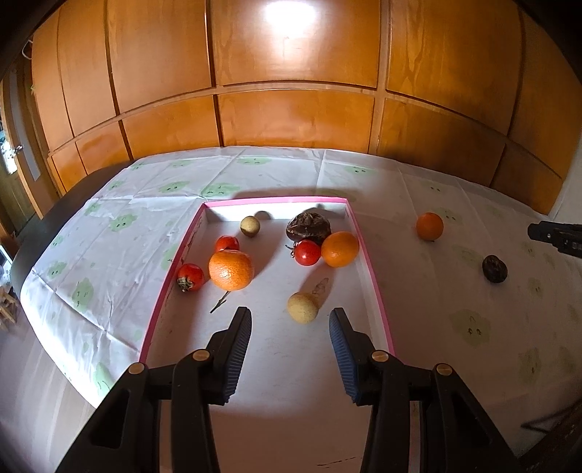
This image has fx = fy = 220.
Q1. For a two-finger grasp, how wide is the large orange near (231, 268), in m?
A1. 0.040

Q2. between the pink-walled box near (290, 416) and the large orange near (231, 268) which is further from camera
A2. large orange

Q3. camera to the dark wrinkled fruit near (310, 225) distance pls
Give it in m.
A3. 0.235

